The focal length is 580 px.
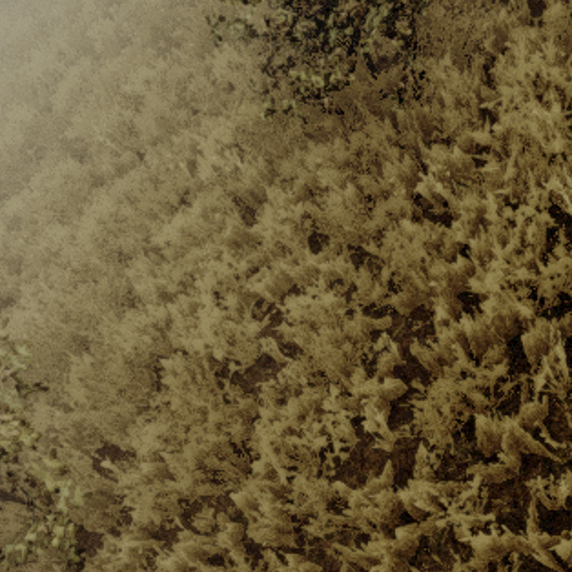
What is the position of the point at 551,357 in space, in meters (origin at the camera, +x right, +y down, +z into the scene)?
(1.56, 0.43, 3.26)

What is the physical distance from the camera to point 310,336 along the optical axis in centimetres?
444

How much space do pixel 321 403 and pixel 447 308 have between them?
1111 millimetres

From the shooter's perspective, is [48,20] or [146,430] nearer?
[146,430]

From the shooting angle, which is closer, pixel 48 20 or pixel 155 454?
pixel 155 454

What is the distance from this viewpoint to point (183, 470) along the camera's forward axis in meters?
3.87

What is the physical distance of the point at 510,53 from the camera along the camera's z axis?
4.81 metres

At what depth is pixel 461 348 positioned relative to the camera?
3.41 m

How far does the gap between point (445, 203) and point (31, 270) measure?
5.07 meters

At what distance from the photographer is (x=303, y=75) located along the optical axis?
4.81m

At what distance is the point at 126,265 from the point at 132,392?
70.6 inches

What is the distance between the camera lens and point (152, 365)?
515 cm

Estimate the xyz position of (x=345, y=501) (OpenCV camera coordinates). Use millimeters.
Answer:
(399, 1438, 3677)

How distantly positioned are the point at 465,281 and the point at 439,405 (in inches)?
43.8

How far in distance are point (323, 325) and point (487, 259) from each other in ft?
4.04

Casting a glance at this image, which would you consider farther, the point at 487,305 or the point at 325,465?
the point at 325,465

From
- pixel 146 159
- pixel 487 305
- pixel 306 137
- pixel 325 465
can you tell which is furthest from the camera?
pixel 146 159

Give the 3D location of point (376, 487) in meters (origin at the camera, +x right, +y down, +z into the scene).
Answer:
(0.57, 1.27, 3.47)

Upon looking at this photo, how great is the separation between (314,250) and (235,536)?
250 centimetres

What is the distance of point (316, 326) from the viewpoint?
444cm

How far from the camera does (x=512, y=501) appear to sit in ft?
10.2

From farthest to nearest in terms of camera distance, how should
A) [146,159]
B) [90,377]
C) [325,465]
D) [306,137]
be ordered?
[146,159]
[306,137]
[90,377]
[325,465]

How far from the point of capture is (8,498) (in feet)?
14.7
